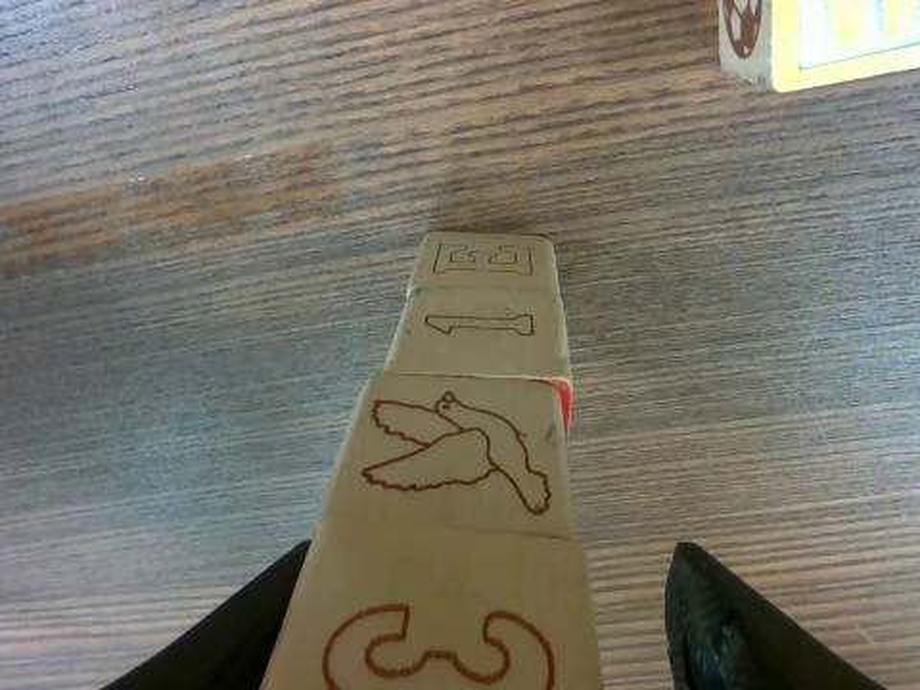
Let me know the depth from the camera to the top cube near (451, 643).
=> 2in
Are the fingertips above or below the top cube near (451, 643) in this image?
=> above
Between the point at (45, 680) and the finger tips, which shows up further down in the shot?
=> the point at (45, 680)
